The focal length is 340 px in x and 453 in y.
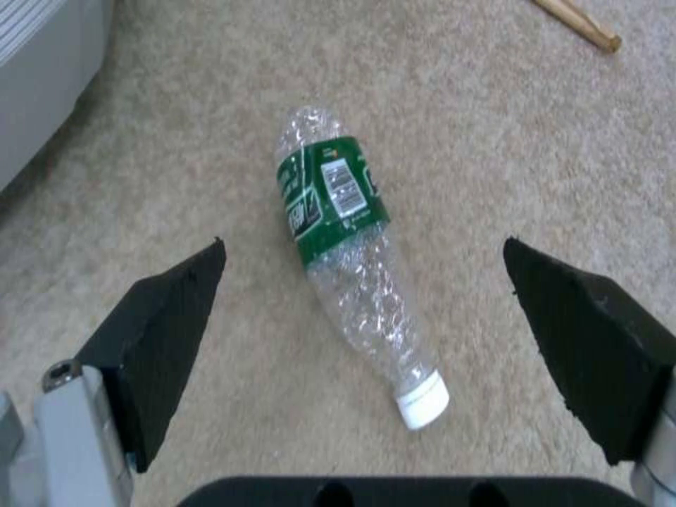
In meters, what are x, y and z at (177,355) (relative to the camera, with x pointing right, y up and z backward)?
(-0.042, -0.021, -0.091)

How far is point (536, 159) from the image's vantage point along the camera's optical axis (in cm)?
32.2

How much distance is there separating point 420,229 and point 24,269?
28.2cm

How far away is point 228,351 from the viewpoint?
0.756ft

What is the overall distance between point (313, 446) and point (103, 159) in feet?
0.725

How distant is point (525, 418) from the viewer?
0.243 meters

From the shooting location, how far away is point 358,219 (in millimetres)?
224

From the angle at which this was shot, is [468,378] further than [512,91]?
No

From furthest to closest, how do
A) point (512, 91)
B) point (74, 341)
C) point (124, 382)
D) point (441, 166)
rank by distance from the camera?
point (512, 91) → point (441, 166) → point (74, 341) → point (124, 382)

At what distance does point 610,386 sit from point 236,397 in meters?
0.199

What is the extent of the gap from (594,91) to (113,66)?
1.548ft

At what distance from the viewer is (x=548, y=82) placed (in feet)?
1.165

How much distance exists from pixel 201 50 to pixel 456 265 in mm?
260

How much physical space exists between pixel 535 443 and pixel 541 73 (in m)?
0.283

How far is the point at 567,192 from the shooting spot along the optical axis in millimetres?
314

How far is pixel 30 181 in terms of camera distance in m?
0.243

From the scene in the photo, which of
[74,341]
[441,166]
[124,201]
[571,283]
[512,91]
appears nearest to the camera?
[571,283]

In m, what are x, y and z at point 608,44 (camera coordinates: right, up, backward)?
(0.313, 0.178, -0.382)

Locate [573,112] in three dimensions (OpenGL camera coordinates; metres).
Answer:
(0.248, 0.109, -0.347)

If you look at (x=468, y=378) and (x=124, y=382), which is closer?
(x=124, y=382)

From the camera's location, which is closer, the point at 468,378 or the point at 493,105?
the point at 468,378

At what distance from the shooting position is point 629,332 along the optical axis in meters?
0.075

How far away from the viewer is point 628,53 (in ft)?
1.273
